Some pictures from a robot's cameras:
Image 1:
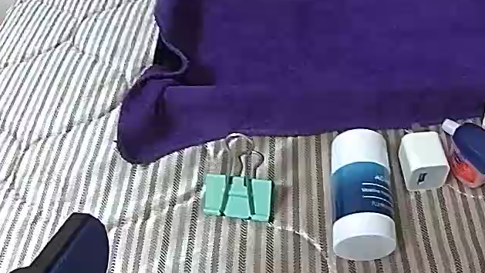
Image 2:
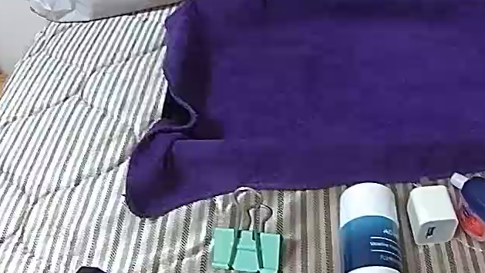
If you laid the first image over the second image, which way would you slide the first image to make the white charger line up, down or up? Down
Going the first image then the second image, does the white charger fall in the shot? Yes
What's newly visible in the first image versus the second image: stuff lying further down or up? Down
